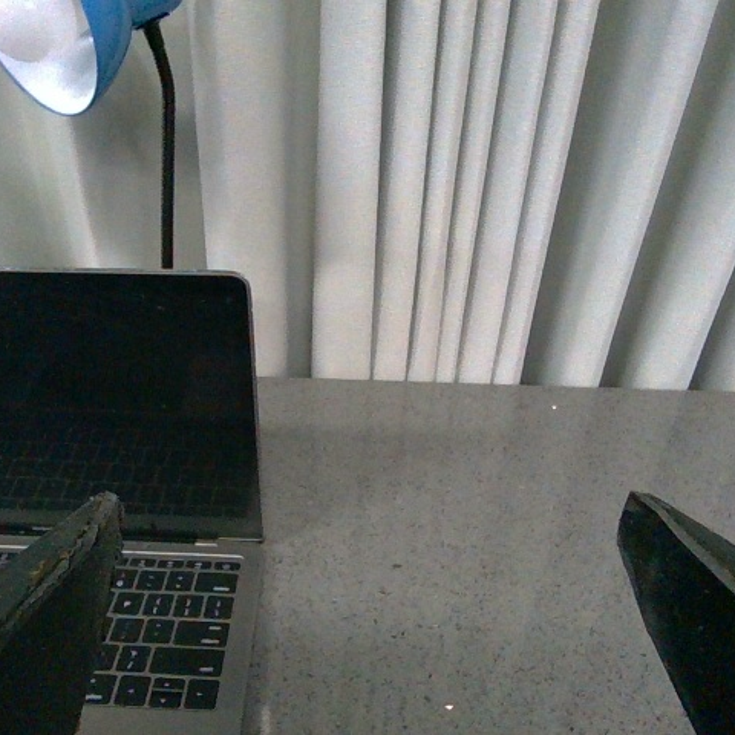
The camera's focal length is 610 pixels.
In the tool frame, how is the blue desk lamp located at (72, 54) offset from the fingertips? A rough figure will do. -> 15 centimetres left, then 5 centimetres up, then 34 centimetres forward
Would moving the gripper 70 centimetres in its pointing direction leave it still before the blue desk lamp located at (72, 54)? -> Nope
